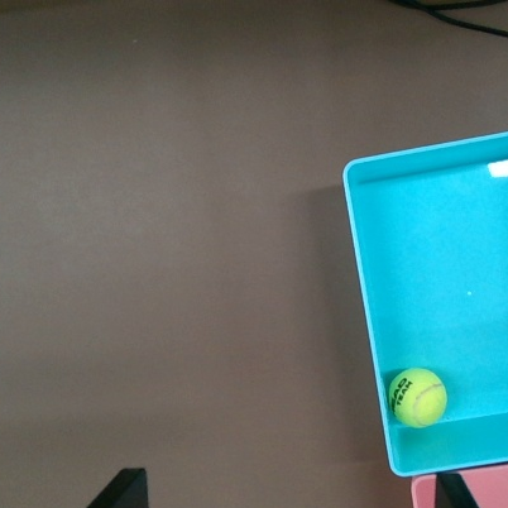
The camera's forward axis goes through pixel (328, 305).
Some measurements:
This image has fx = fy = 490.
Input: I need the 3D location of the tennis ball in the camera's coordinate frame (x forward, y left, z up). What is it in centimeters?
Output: (53.1, -9.9, -10.1)
